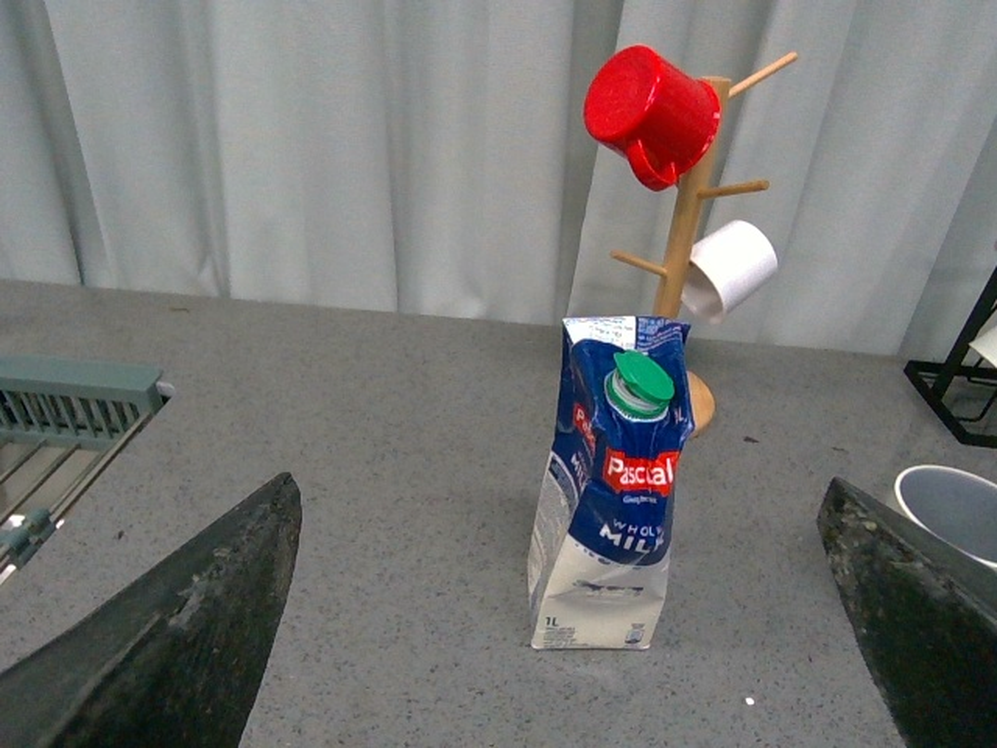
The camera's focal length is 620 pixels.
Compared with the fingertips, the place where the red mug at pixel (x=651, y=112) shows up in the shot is higher.
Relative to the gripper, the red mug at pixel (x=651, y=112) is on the right.
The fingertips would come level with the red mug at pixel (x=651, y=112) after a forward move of 35.6 cm.
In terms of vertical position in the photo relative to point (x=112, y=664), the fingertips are further up.
